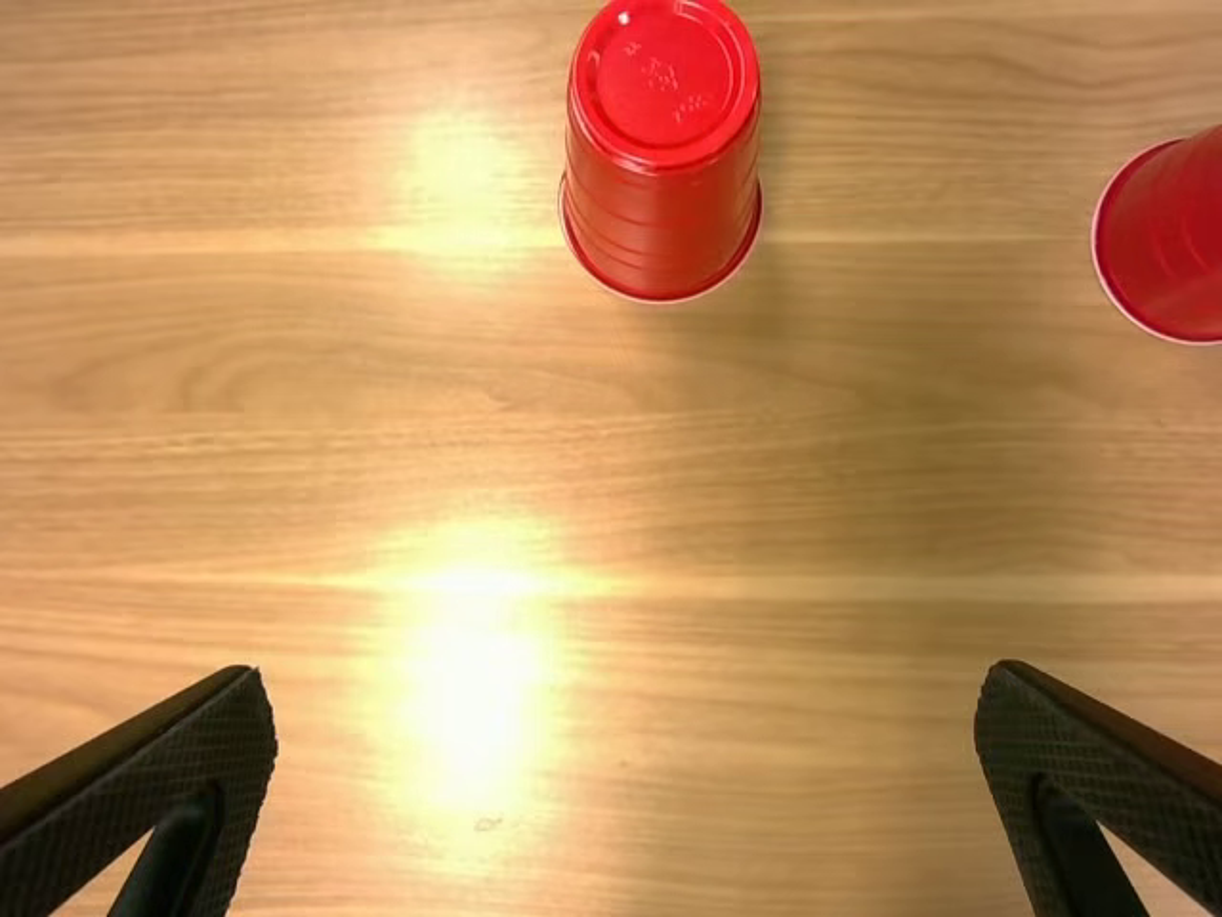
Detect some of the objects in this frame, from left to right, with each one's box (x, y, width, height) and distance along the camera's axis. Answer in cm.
red plastic cup: [559, 0, 203, 302], 25.9 cm
red plastic cup: [1092, 128, 130, 216], 30.9 cm

